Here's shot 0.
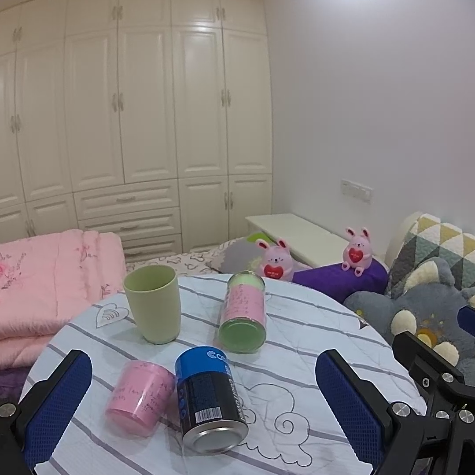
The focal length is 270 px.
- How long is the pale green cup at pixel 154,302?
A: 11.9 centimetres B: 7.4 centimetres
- A
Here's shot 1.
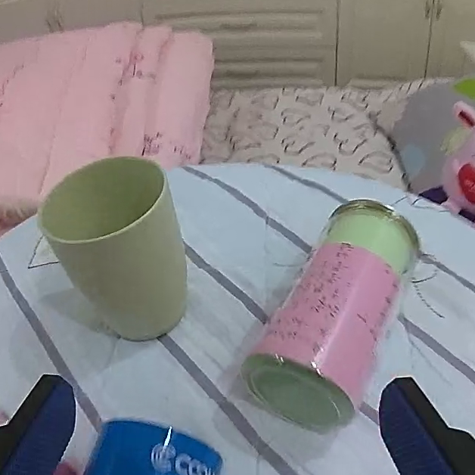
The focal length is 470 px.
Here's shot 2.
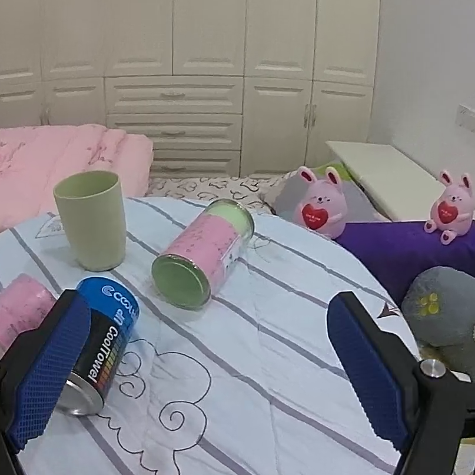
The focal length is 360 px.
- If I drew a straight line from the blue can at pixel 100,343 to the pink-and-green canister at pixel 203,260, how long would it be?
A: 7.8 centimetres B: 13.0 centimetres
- B
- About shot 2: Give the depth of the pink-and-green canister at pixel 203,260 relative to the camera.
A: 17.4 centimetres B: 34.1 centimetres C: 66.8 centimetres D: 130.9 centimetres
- B
